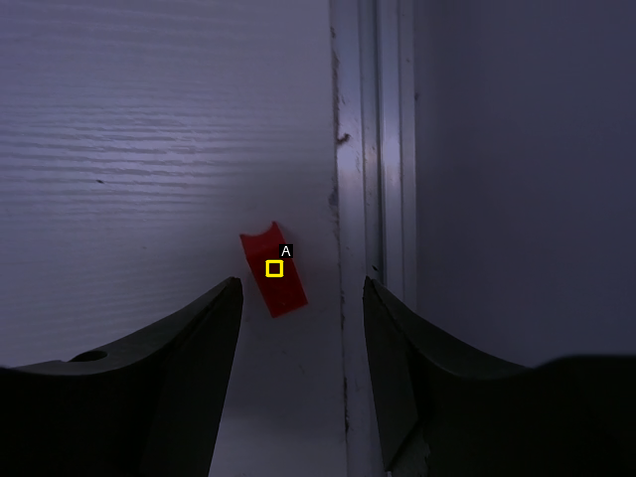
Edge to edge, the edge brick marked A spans 17 mm.
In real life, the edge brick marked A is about 35 mm long.
